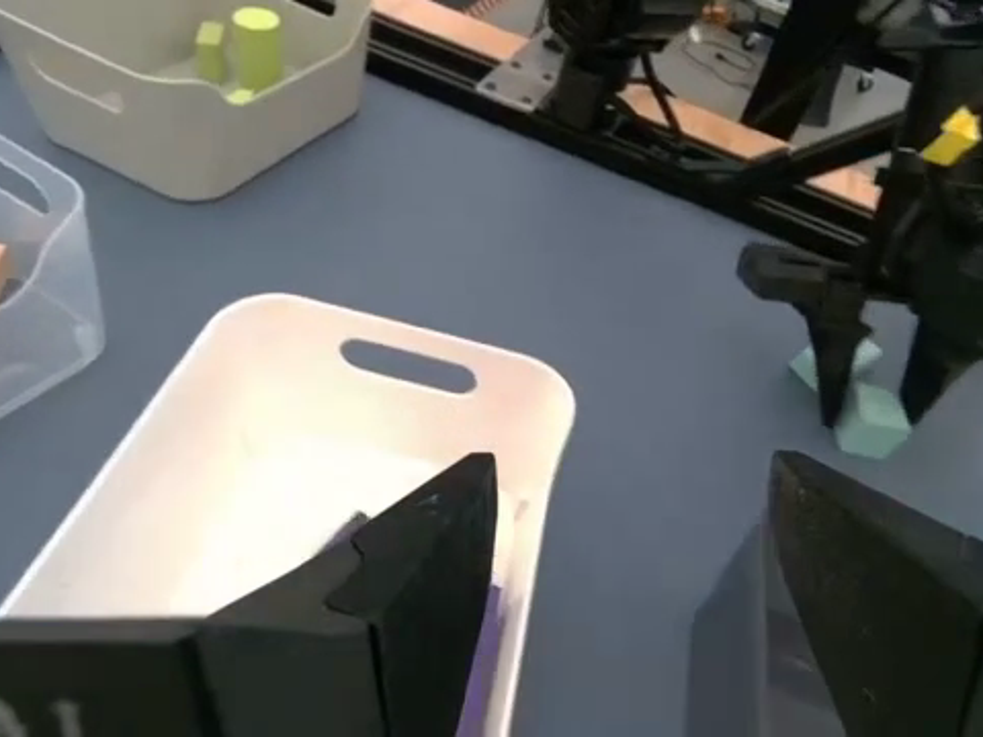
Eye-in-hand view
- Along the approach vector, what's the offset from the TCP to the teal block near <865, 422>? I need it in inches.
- The teal block near <865, 422> lies ahead of the gripper tips, along the gripper axis, by 9.8 inches.
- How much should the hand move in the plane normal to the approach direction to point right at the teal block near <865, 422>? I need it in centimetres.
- The in-plane displacement from the gripper axis to the teal block near <865, 422> amounts to 15.8 centimetres right and 9.9 centimetres down.
